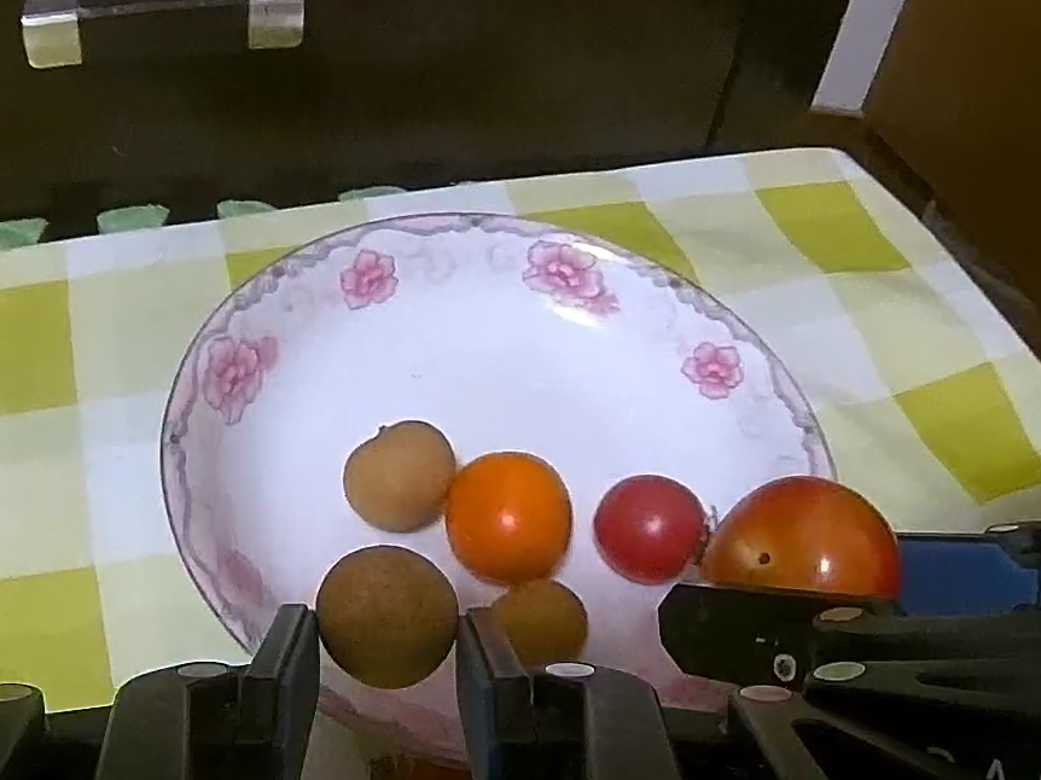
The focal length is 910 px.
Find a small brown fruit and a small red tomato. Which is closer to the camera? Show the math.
Small brown fruit: pixel (388, 616), depth ≈ 14.6 cm
Small red tomato: pixel (650, 528), depth ≈ 22.8 cm
Comparison: 14.6 < 22.8
Closer to the camera: small brown fruit
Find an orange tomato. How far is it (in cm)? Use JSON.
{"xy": [509, 534], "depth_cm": 21.9}
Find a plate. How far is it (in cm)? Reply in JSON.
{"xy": [279, 320], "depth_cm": 26.8}
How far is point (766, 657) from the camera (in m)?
0.149
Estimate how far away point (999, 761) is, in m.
0.080
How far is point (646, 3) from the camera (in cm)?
30.9
